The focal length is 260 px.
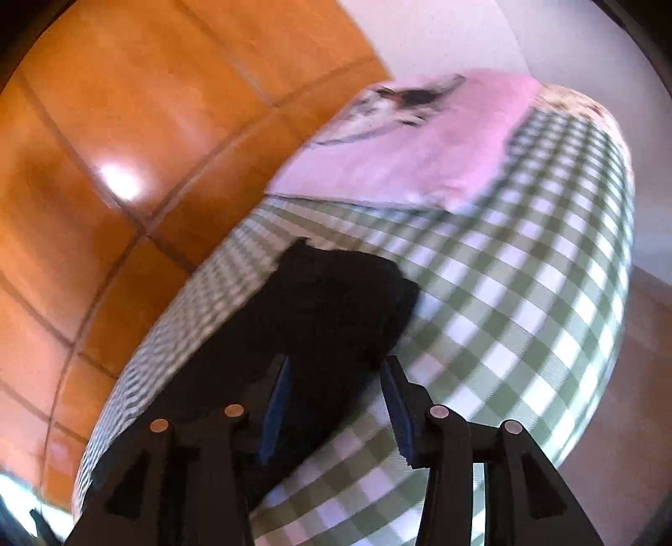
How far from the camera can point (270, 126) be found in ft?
1.586

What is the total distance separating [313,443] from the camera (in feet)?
0.431

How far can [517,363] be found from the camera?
99mm

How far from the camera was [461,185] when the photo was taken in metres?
0.150

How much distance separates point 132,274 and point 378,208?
0.529 meters

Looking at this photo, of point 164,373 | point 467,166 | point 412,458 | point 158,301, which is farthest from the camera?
point 158,301

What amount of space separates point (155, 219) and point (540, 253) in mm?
604

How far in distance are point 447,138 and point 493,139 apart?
1.58 inches

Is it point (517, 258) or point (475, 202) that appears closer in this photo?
point (517, 258)

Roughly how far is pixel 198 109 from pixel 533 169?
57.5 centimetres

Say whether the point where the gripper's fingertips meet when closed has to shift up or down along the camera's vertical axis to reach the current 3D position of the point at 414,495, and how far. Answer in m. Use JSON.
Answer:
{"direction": "down", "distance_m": 0.060}

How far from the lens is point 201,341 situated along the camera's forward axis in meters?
0.287

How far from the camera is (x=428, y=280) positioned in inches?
6.27

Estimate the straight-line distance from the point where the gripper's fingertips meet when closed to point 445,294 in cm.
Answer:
7.6

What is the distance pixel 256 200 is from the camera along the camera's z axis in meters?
0.543

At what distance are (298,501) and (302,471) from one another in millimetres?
20

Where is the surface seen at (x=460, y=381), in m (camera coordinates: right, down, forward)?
(0.062, 0.044, 0.112)

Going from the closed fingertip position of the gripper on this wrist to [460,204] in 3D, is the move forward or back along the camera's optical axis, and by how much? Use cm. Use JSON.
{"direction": "forward", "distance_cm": 2.7}

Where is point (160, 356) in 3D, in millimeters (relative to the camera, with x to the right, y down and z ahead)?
(-281, 105, 343)

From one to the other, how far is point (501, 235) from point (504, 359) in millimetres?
86

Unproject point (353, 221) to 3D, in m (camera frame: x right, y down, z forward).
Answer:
(0.020, -0.072, 0.260)

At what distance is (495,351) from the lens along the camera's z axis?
0.358ft

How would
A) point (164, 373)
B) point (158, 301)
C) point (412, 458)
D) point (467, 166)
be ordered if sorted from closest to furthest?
point (412, 458) → point (467, 166) → point (164, 373) → point (158, 301)

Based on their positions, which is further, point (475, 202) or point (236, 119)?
point (236, 119)

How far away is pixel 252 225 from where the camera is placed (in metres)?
0.445

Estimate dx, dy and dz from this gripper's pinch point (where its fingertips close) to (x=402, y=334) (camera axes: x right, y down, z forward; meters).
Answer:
(0.039, -0.011, 0.018)
